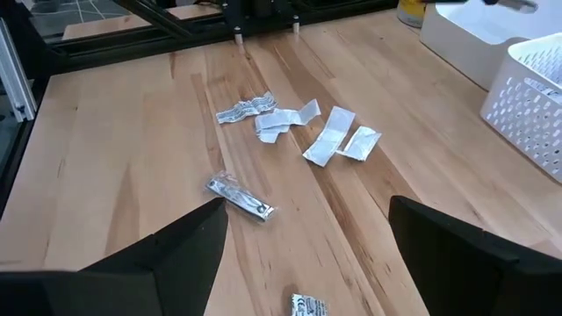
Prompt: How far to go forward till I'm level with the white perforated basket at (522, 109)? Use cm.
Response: Around 20.1 centimeters

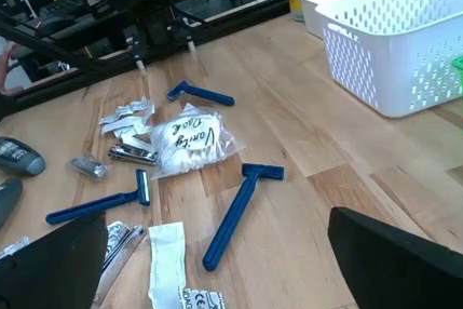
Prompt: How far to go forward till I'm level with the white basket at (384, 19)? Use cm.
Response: Around 33.8 centimeters

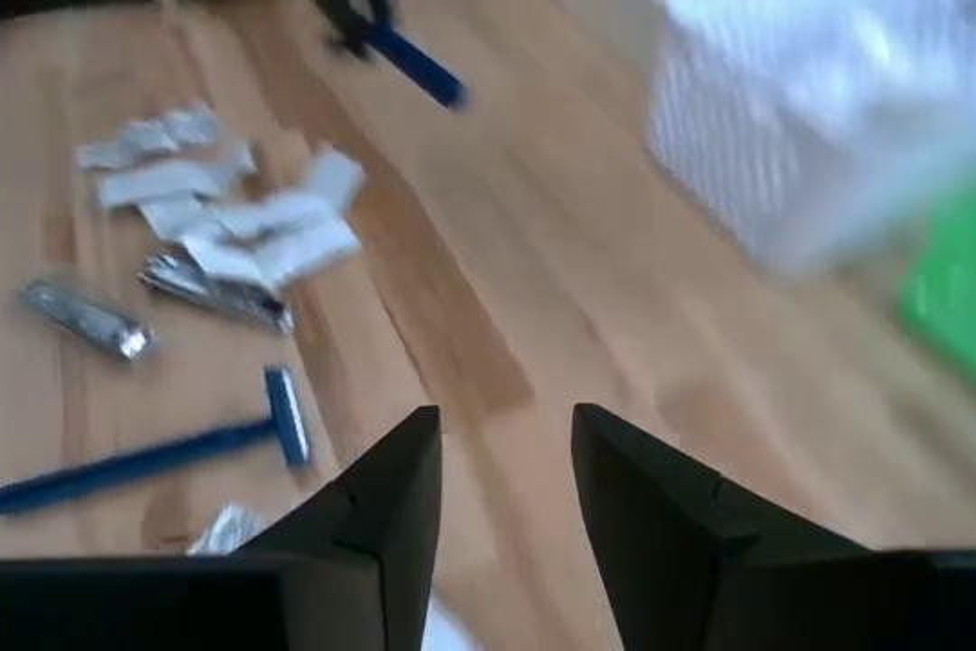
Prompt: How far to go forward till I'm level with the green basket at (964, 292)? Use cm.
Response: Around 14.3 centimeters

